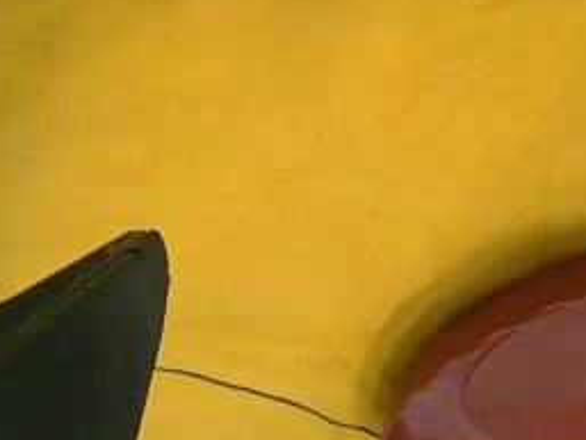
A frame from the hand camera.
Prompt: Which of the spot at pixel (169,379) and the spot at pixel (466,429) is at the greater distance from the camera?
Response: the spot at pixel (466,429)

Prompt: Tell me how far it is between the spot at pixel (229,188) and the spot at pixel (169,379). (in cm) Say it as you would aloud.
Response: nine centimetres

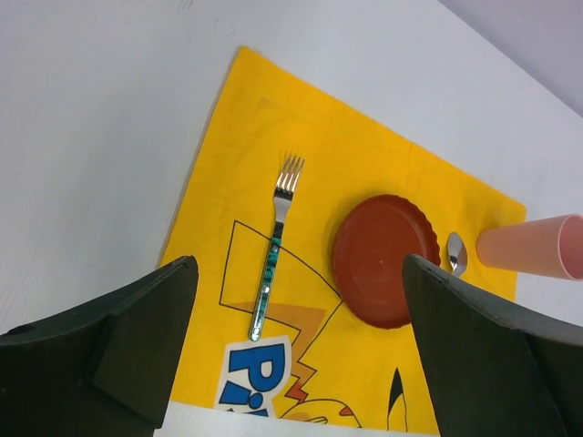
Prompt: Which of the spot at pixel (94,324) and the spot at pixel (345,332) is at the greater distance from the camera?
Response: the spot at pixel (345,332)

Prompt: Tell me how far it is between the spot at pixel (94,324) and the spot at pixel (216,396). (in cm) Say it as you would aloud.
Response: thirty-four centimetres

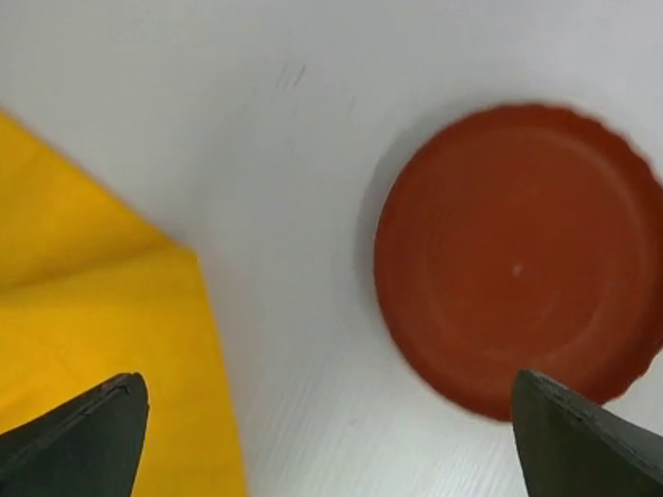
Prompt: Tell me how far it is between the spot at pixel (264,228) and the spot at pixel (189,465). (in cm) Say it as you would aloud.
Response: thirteen centimetres

